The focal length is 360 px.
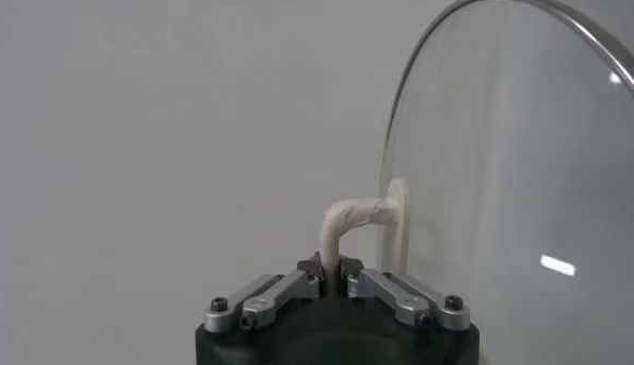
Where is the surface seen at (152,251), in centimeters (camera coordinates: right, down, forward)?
(-26.8, 11.2, 57.0)

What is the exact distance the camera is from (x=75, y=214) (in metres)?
0.559

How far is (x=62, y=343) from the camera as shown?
59.3cm

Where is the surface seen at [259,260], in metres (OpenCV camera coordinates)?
(-0.093, 0.127, 0.576)

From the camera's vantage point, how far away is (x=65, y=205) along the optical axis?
557 millimetres

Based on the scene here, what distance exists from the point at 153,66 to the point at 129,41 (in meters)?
0.051

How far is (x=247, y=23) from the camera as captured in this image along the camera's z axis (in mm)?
513

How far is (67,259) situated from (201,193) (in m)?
0.255

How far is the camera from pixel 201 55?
20.51 inches

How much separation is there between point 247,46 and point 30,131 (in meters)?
0.366

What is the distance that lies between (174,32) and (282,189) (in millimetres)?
283

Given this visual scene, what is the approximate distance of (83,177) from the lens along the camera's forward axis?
55.0 centimetres

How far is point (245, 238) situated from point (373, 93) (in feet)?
0.982

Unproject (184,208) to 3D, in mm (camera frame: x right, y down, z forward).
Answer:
(-212, 42, 560)

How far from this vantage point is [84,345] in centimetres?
59.4

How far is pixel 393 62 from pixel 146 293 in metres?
0.539

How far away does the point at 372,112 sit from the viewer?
534mm

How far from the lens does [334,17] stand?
0.510m
